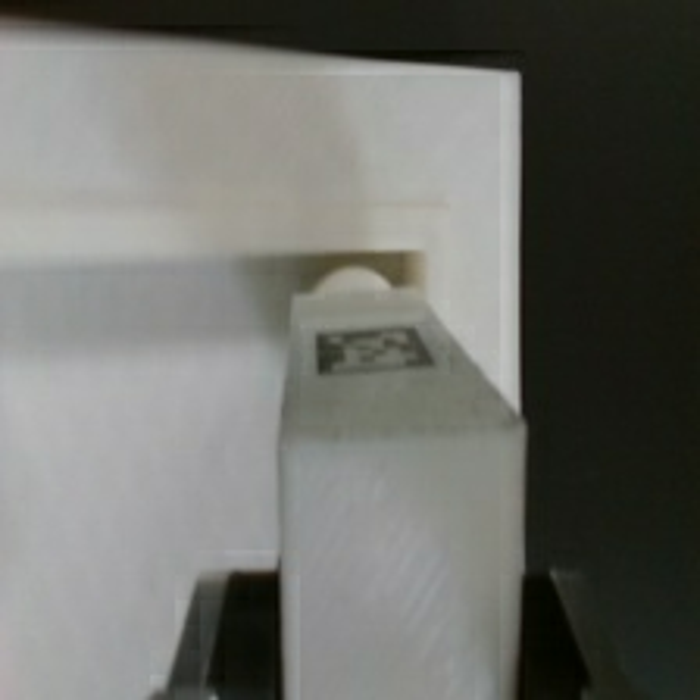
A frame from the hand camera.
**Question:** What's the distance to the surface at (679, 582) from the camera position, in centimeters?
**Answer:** 18 cm

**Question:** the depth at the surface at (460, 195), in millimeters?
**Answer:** 131 mm

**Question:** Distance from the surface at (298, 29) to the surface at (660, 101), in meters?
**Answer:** 0.12 m

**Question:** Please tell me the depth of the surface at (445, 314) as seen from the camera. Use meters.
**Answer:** 0.13 m

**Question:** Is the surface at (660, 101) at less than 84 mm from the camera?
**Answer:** no

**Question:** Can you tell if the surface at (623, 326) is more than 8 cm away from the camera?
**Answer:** yes

